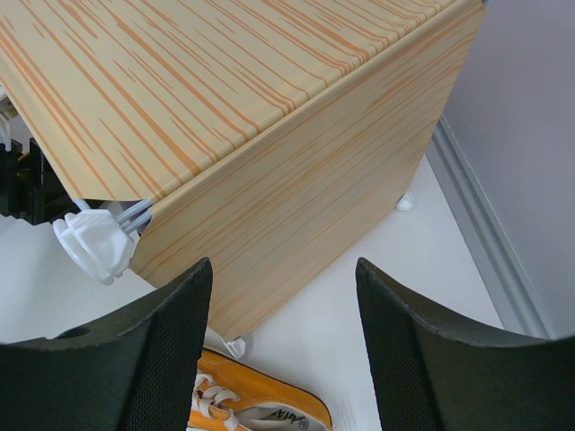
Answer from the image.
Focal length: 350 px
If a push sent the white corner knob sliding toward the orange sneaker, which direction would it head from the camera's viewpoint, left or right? Right
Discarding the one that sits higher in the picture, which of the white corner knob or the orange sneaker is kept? The orange sneaker
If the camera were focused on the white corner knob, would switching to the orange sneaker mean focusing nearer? No
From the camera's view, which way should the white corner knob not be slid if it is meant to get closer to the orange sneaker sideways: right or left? Left
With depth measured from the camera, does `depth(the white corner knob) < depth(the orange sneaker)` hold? Yes
